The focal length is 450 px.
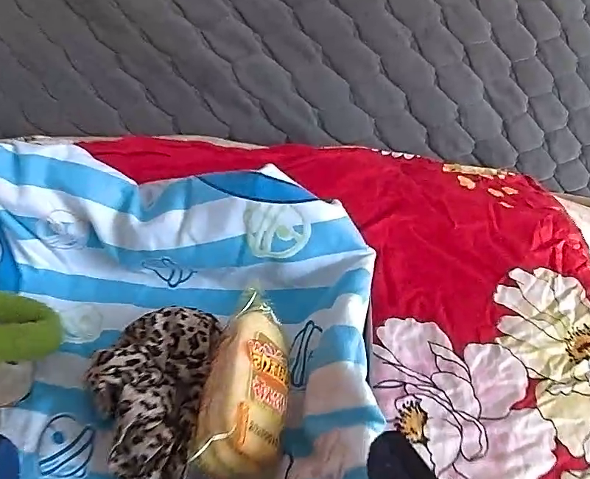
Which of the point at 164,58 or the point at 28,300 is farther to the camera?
the point at 164,58

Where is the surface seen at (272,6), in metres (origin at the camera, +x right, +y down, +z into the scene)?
(-0.012, -0.253, 0.445)

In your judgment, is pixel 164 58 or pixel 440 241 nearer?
pixel 440 241

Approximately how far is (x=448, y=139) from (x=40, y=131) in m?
0.501

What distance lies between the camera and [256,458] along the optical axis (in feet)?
0.586

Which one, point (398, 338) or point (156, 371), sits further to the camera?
point (398, 338)

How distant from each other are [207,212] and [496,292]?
0.688 ft

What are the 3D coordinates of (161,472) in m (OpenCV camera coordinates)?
(-0.056, 0.103, 0.174)

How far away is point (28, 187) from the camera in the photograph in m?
0.260

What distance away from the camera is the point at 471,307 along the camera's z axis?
0.294m

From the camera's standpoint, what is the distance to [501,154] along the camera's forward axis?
530 mm

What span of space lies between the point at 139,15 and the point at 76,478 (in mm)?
455

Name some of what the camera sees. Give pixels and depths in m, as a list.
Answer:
- blue-and-white striped cartoon cloth (142, 252): 0.268 m
- leopard scrunchie (156, 384): 0.201 m
- wrapped yellow bun (252, 392): 0.190 m

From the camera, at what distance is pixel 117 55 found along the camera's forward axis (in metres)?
0.459

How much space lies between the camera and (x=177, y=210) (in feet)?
0.863

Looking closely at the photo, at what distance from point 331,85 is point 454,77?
14.9 cm

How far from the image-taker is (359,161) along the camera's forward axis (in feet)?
1.376

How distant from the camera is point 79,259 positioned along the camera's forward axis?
29.2 cm
